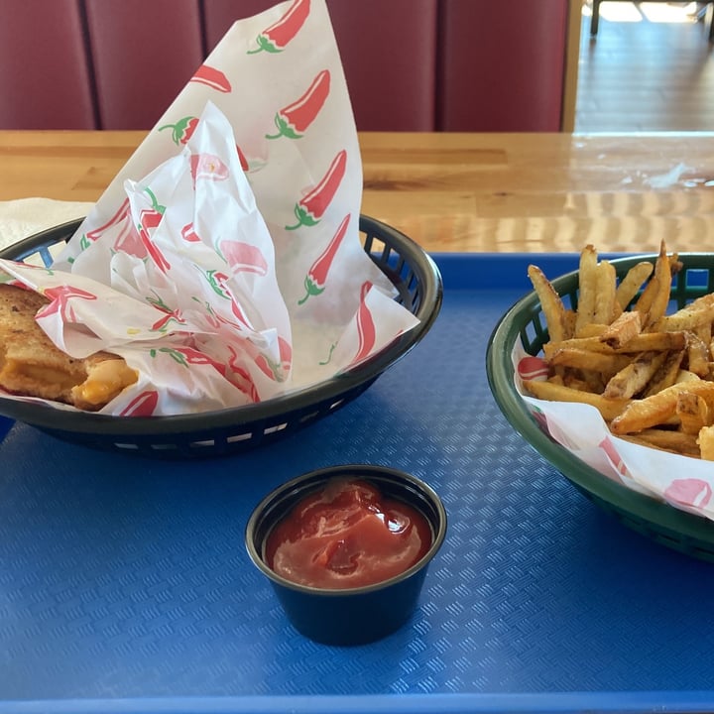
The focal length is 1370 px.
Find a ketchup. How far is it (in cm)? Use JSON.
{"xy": [346, 537], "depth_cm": 43.4}
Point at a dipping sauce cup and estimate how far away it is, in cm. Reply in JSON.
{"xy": [348, 549], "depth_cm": 43.3}
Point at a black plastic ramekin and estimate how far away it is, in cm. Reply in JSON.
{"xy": [358, 601], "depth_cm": 41.5}
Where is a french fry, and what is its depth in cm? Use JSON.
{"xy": [627, 347], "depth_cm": 47.7}
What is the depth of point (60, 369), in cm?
48.9
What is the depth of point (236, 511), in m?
0.493
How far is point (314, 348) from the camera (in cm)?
56.0
